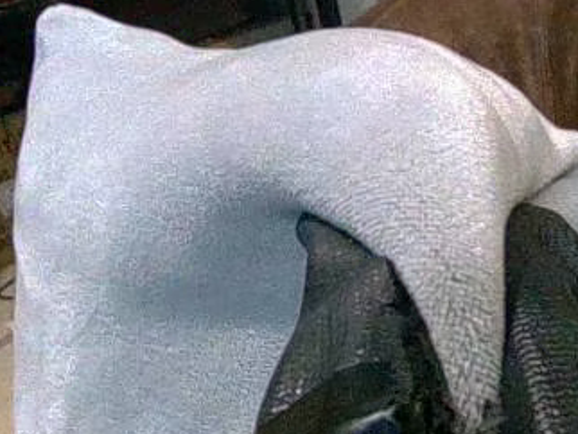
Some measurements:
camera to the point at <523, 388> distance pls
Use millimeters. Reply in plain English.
Close to 60 millimeters.
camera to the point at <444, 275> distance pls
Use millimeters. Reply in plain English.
Close to 68 millimeters.
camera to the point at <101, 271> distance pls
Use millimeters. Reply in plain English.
Close to 120 millimeters.
